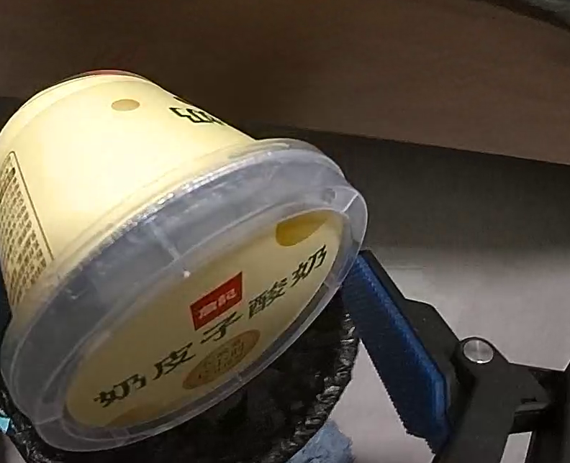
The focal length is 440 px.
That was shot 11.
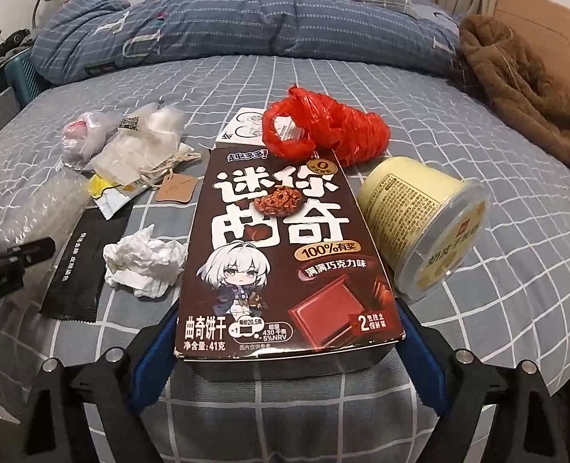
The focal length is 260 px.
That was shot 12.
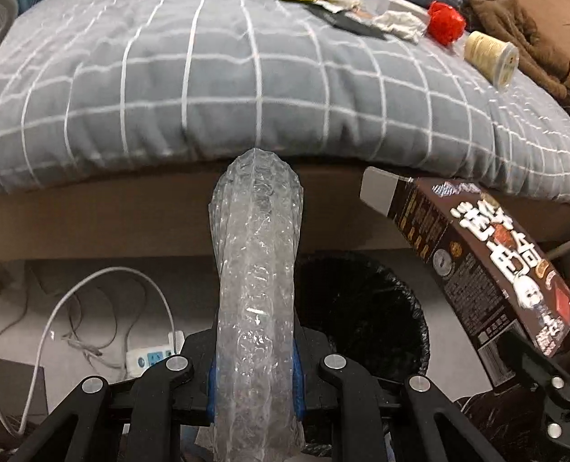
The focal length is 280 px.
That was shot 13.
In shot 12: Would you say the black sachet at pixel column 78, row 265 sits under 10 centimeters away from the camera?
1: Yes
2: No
2
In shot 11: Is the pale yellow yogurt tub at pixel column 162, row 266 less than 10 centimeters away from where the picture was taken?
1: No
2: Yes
2
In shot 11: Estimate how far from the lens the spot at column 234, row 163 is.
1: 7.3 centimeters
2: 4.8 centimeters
1
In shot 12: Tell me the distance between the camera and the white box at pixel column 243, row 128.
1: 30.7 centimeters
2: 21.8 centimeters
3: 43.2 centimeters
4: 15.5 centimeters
2
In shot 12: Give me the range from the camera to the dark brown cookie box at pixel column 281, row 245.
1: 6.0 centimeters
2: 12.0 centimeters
2
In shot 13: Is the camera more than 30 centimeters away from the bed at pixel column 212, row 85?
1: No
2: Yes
1
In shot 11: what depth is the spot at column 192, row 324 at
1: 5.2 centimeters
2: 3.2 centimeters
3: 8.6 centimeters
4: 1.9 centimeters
3
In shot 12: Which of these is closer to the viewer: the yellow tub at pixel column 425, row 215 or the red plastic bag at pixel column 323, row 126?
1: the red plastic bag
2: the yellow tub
2
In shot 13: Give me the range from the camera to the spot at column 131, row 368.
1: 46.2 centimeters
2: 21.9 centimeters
1
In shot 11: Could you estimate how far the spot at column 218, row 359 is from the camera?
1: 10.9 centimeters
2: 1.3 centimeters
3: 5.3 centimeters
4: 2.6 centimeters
1
